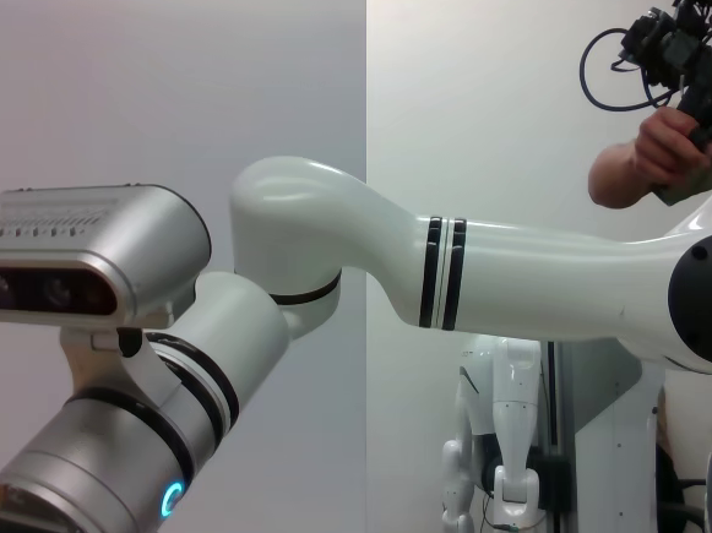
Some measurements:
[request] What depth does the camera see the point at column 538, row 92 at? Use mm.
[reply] 2661
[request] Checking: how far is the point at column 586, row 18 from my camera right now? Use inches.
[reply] 106.8
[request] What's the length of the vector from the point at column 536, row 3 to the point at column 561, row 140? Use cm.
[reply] 50.8
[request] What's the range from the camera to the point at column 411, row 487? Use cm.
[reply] 245.5
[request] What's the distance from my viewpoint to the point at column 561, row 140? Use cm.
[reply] 264.3
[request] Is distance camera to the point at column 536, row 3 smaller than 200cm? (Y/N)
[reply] N
